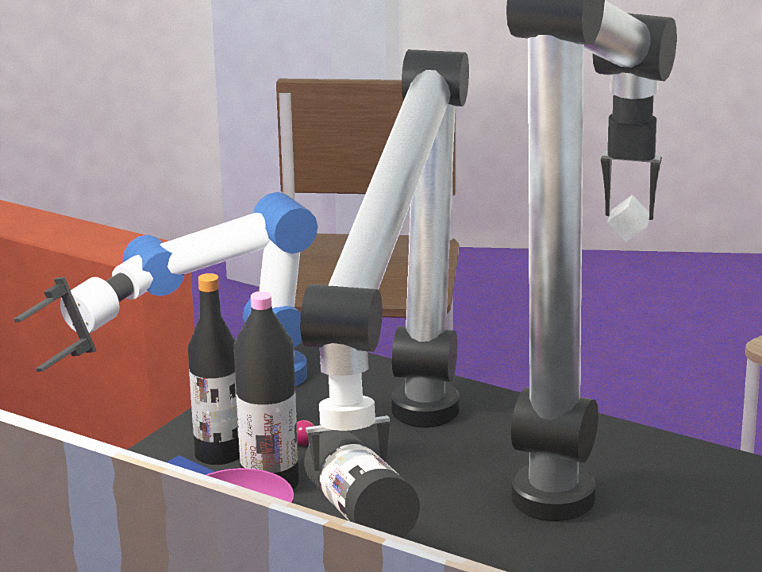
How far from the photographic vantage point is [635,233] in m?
2.790

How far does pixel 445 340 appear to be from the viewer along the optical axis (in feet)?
9.306

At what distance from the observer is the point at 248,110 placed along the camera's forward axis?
4.967 metres

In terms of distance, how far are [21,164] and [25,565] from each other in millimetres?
3458

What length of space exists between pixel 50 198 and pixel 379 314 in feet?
10.826

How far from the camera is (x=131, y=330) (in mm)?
3768

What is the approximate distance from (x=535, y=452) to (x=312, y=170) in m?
1.779

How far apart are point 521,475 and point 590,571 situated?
8.88 inches

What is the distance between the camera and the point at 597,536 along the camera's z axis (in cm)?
256.4

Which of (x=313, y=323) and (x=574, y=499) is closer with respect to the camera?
(x=313, y=323)

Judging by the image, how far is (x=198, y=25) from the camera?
5.230 m

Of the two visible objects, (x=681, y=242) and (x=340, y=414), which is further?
(x=681, y=242)

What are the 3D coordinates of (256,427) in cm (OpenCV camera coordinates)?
(-18.4, 20.9, 263.7)

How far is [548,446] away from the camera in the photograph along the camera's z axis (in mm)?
2571

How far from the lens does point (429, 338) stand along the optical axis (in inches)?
111.75

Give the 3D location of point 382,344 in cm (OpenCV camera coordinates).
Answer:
(0.5, 15.8, 482.3)

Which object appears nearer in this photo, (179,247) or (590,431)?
(590,431)
